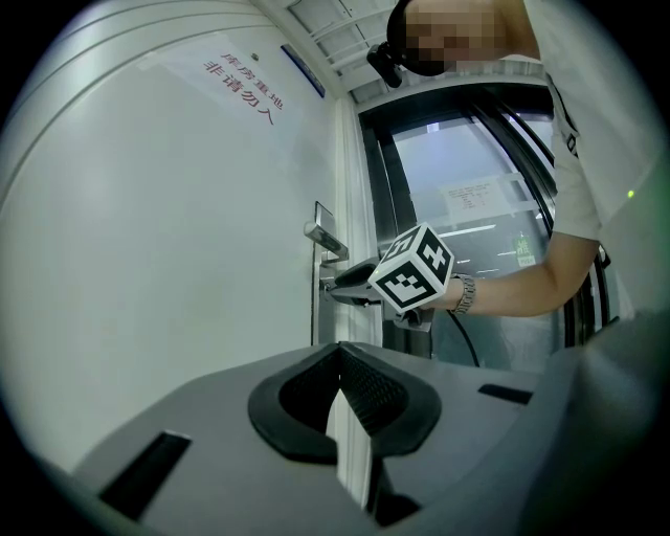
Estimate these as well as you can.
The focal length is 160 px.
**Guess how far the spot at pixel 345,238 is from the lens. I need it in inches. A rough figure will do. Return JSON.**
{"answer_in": 16}

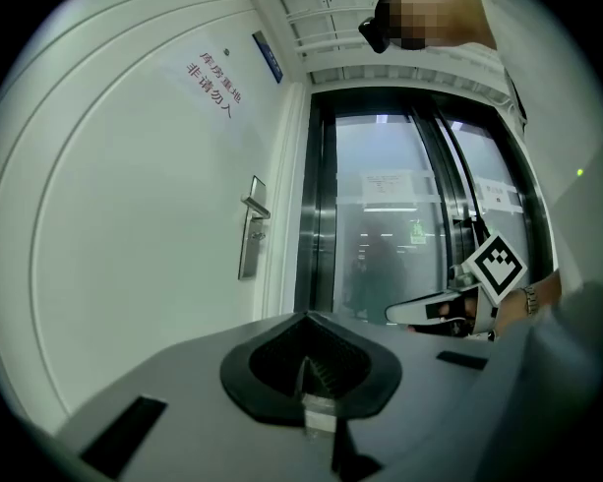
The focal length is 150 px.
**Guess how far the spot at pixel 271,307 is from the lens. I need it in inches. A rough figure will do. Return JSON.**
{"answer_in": 19}

